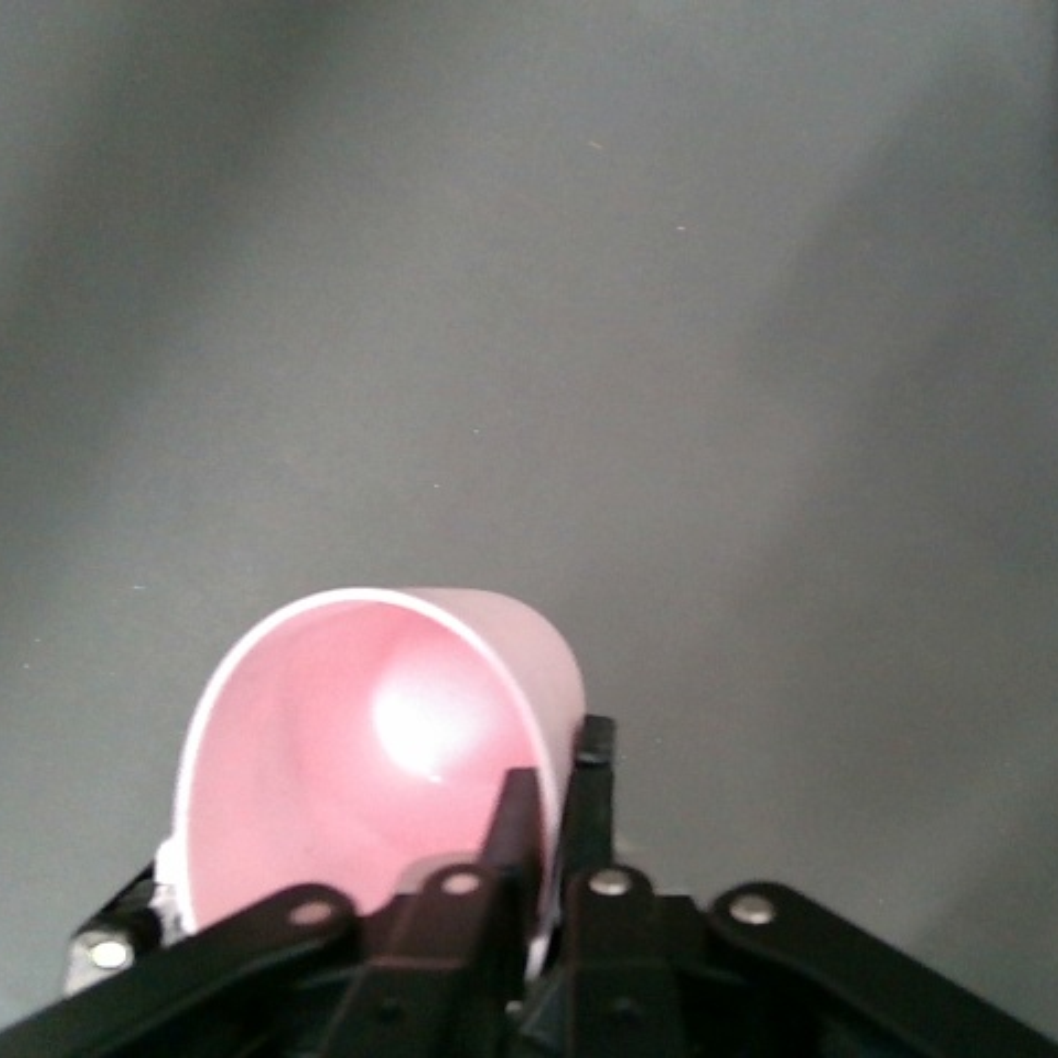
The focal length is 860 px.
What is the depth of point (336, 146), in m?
0.454
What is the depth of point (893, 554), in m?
0.523
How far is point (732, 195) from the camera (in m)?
0.457
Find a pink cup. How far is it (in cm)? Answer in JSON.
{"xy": [355, 737], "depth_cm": 20.9}
